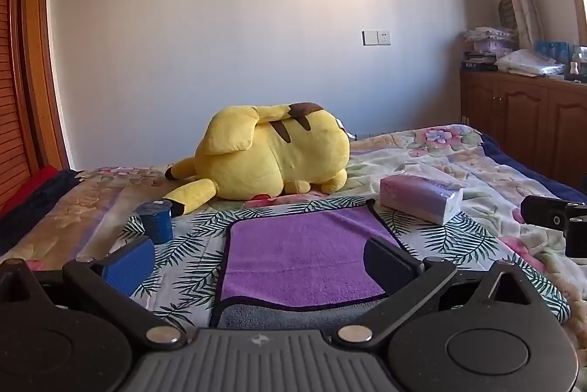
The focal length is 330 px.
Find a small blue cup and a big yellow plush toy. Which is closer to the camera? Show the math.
Small blue cup: at (156, 220), depth ≈ 55.7 cm
Big yellow plush toy: at (271, 151), depth ≈ 78.3 cm
Depths: 55.7 < 78.3
Closer: small blue cup
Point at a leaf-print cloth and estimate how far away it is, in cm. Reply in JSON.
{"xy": [188, 254], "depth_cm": 53.4}
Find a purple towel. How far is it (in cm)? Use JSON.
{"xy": [302, 254], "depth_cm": 49.8}
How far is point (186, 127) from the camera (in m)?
1.818
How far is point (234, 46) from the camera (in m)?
1.694
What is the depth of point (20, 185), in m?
0.743
